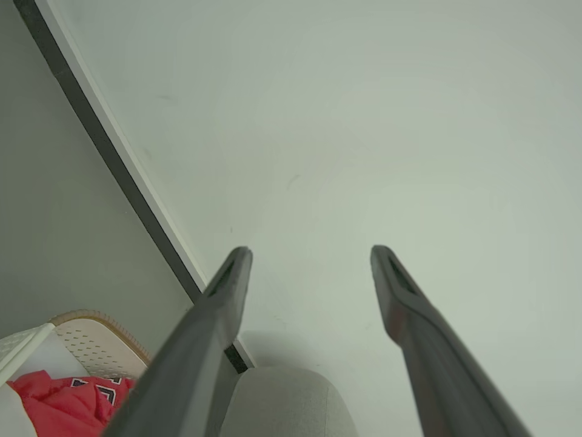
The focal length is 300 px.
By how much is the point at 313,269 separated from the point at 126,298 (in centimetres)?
39.6

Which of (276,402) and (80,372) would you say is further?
(276,402)

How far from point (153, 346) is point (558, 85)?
89.6 cm

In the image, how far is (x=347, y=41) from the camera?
1.564 ft

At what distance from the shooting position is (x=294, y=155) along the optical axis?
0.57 metres

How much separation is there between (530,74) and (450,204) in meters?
0.24

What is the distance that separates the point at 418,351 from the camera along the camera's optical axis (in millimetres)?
68

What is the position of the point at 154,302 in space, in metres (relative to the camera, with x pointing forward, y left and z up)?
(0.672, 0.306, -0.190)

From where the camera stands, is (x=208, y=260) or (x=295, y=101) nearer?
(x=295, y=101)

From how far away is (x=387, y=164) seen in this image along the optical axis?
0.55m

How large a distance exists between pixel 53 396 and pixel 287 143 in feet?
1.63

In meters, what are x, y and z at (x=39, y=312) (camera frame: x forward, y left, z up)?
(0.451, 0.385, -0.145)

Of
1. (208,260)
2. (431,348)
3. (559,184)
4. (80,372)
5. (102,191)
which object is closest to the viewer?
(431,348)

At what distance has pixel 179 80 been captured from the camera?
546 millimetres

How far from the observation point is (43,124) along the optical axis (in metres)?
0.53

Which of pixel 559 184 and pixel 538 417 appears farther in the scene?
pixel 538 417

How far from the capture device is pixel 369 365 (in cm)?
80.3

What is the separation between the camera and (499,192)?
0.54 meters

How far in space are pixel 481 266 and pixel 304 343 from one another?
1.591 feet

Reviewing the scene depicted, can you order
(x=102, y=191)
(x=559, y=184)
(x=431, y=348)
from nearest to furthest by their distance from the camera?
(x=431, y=348) → (x=559, y=184) → (x=102, y=191)

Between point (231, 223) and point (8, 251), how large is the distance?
0.37 metres

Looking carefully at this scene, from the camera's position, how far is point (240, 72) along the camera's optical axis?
523 mm

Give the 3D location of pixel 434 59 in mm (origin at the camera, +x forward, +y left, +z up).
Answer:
(467, -230, 254)
